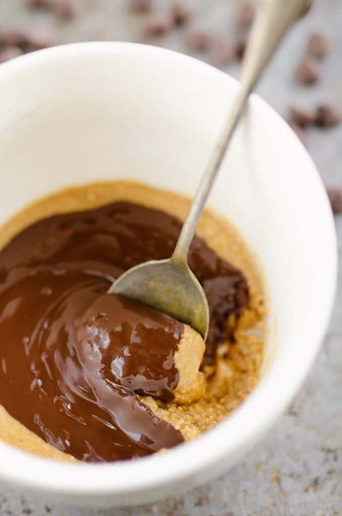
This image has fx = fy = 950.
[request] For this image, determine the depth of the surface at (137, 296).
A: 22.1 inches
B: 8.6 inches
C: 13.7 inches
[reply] C
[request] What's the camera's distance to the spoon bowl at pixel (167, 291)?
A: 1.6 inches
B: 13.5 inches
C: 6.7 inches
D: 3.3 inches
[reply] B
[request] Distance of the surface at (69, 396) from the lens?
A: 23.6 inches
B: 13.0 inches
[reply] B
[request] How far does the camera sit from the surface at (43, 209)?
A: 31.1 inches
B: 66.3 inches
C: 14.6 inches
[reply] C
